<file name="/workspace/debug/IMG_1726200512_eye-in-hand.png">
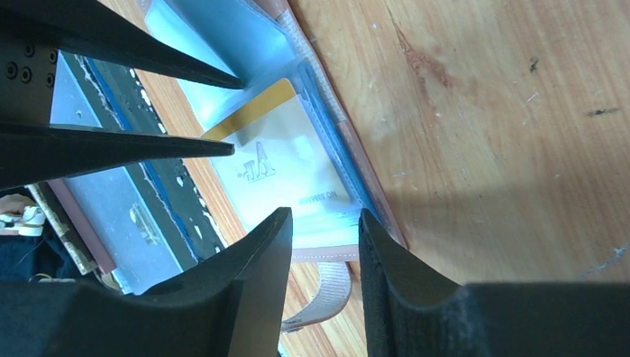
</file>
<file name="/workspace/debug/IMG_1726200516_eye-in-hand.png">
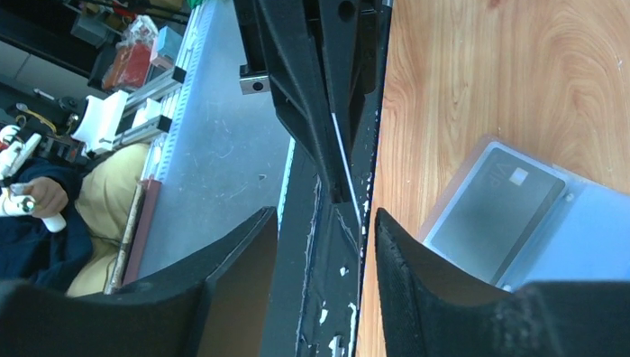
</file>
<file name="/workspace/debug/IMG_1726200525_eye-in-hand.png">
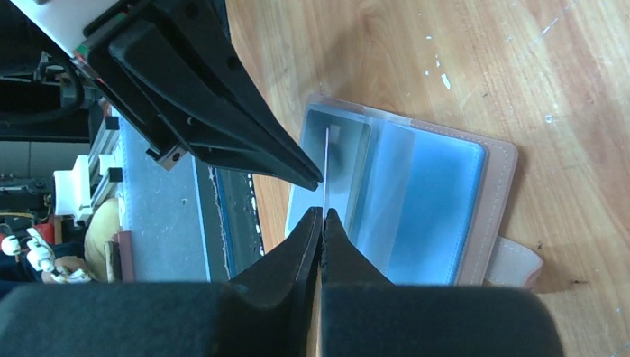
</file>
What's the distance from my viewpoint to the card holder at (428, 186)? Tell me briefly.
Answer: Maybe 18.5 centimeters.
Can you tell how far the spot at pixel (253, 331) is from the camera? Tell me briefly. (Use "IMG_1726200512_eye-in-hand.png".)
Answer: 8.7 centimeters, roughly.
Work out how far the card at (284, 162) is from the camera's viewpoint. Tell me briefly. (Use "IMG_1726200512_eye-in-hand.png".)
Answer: About 16.4 centimeters.
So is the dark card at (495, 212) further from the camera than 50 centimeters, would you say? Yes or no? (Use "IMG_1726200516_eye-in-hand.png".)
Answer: no
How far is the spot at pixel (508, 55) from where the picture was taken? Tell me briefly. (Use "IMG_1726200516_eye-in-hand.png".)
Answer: Maybe 30.5 centimeters.
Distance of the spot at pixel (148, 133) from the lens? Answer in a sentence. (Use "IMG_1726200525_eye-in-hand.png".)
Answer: I'd say 23.2 centimeters.
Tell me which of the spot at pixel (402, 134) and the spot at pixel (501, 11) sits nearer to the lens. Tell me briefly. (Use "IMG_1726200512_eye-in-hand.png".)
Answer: The spot at pixel (501, 11), I think.
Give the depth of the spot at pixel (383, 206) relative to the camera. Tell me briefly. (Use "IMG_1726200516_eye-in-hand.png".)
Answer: Roughly 35.0 centimeters from the viewpoint.
